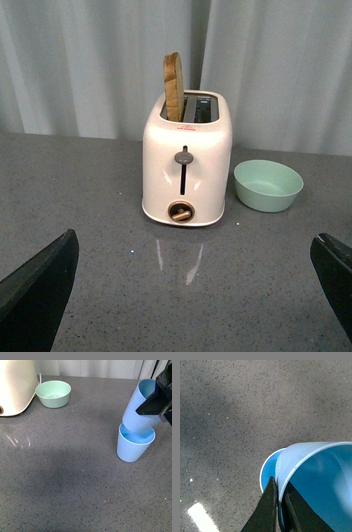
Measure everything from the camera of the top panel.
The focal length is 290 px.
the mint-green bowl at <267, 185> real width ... 11.3 centimeters
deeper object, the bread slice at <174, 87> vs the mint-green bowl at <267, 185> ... the mint-green bowl
